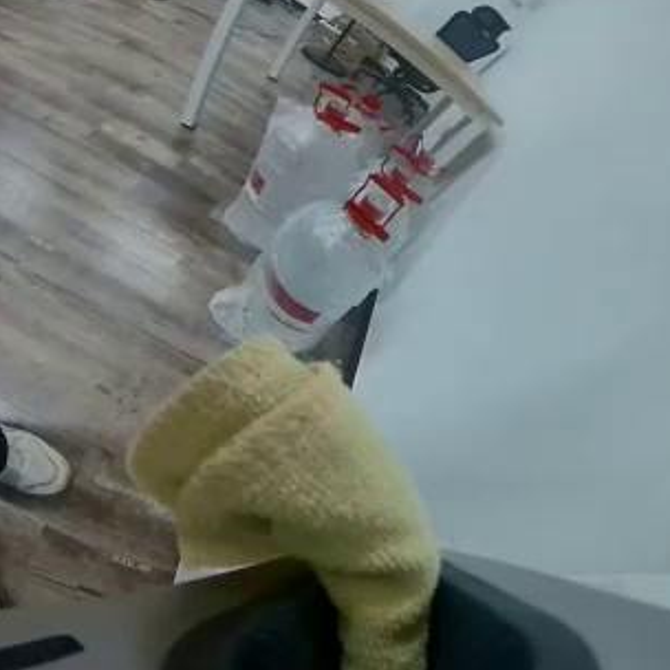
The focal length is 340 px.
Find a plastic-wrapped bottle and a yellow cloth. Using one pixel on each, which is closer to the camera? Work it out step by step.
Plastic-wrapped bottle: at (327, 258), depth ≈ 68.9 cm
Yellow cloth: at (267, 463), depth ≈ 7.3 cm
Comparison: 7.3 < 68.9
Answer: yellow cloth
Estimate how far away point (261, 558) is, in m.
0.087
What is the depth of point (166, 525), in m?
0.625
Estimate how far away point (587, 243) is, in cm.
51.2
